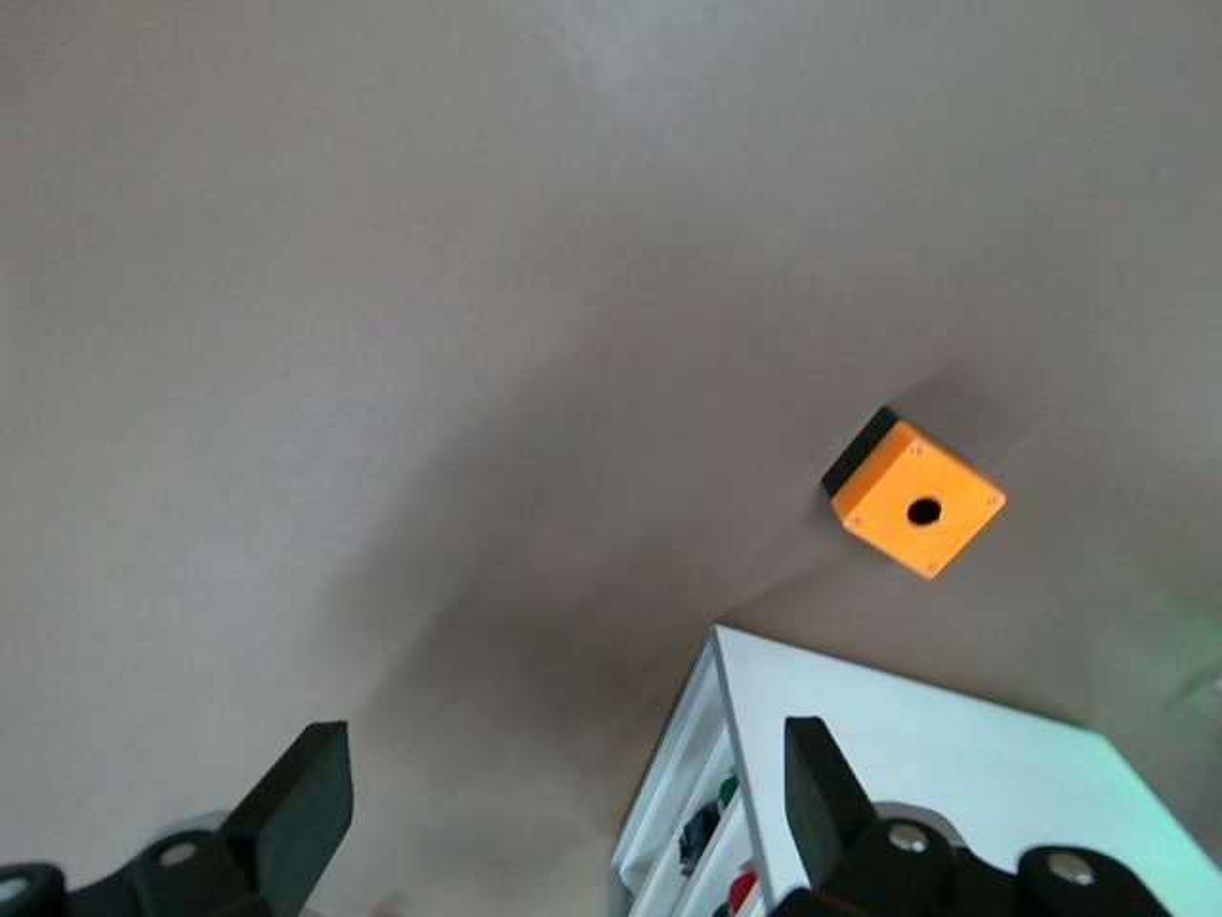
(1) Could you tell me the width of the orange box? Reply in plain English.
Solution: Approximately 3.8in.
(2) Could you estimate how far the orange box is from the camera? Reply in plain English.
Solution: Approximately 18.1in.
